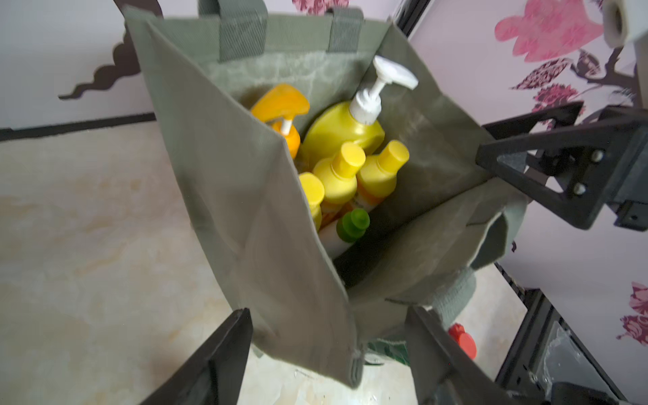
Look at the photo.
Prompt: Could you work out how far sideways the hand needs to shift to line up with the white pump?
[1] right: 4.5 centimetres
[2] left: 4.5 centimetres
Response: [1]

Prompt: image from the wrist: is it up or down to get on the white pump
[1] up
[2] down
Response: [1]

